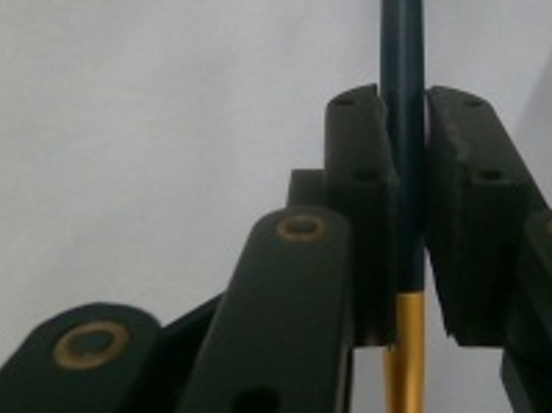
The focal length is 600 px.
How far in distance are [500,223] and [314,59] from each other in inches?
3.46

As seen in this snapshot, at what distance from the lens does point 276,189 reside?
6.01 inches

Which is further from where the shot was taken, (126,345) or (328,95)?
(328,95)

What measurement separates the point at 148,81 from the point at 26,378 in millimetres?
105

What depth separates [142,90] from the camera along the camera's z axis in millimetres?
155

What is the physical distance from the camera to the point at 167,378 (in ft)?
0.224

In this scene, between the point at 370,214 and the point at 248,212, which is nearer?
the point at 370,214

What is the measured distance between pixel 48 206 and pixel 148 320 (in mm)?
95

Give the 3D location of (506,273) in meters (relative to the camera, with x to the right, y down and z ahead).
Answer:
(0.033, 0.010, 0.083)

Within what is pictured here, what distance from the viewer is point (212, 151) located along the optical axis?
154 millimetres

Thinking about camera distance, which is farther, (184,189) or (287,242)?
(184,189)

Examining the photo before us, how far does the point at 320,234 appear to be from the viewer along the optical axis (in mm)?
77

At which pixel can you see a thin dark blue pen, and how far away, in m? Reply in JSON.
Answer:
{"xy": [400, 1], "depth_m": 0.106}

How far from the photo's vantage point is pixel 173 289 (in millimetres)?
151

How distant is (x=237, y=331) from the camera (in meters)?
0.062

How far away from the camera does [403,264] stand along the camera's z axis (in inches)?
4.01

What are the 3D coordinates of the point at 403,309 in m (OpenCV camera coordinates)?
(0.021, 0.017, 0.098)

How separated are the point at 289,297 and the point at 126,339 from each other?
0.057 ft
